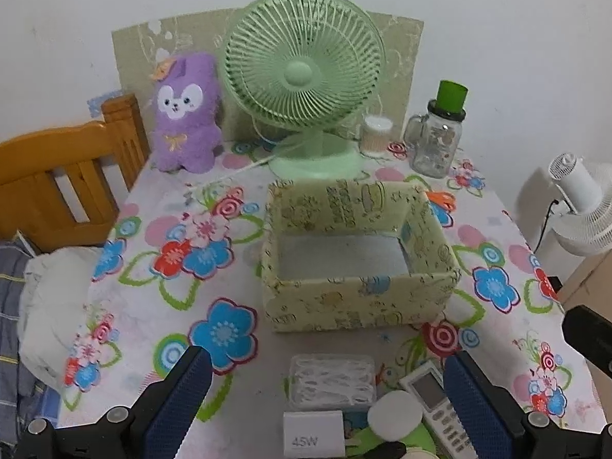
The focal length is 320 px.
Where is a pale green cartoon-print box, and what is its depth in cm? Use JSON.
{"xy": [300, 207], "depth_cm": 40.0}
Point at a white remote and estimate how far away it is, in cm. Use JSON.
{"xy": [423, 382], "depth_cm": 30.6}
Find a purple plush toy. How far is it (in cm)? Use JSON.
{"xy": [185, 135], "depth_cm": 48.9}
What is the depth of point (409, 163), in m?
0.607
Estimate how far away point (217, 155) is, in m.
0.587
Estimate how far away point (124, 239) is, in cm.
42.8
